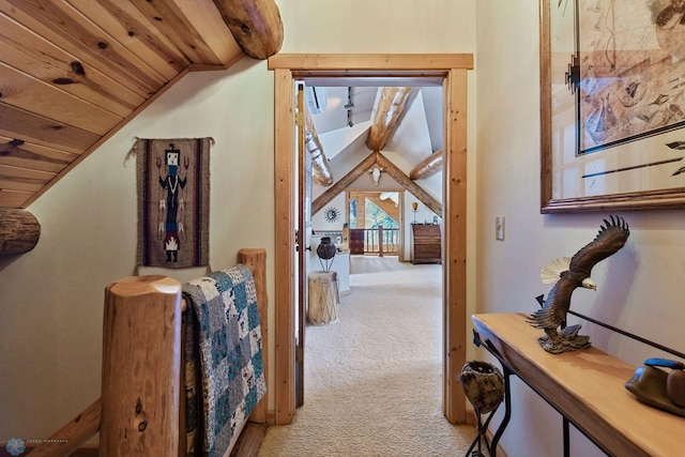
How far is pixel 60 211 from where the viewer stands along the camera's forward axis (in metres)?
1.70

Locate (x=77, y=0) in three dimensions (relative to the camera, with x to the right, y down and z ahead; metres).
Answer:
(-0.96, -0.82, 1.04)

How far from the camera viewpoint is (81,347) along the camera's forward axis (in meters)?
1.73

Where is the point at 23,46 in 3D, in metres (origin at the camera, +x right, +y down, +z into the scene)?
(-1.19, -0.68, 1.08)

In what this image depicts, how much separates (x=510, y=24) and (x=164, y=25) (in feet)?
5.13

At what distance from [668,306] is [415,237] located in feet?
26.3

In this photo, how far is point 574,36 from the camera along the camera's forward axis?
35.7 inches

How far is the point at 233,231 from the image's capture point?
1694 mm

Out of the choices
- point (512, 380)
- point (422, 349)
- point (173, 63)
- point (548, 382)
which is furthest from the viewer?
point (422, 349)

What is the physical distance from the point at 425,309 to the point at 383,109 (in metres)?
3.03

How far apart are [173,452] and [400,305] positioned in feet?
11.6

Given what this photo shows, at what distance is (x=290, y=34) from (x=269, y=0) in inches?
13.5

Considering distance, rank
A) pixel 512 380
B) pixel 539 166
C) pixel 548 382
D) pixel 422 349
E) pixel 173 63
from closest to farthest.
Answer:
pixel 548 382, pixel 539 166, pixel 512 380, pixel 173 63, pixel 422 349

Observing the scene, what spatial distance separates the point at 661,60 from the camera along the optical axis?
0.64 m

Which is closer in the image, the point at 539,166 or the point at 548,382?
the point at 548,382

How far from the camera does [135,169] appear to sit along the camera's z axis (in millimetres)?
1683

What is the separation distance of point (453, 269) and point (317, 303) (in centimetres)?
204

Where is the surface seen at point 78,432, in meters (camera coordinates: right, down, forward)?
(-1.07, 0.83, 1.16)

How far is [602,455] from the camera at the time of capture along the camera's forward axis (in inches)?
31.2

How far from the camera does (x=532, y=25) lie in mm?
1160

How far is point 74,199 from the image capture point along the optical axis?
5.57ft

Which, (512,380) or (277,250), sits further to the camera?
(277,250)

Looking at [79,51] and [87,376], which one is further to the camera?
[87,376]
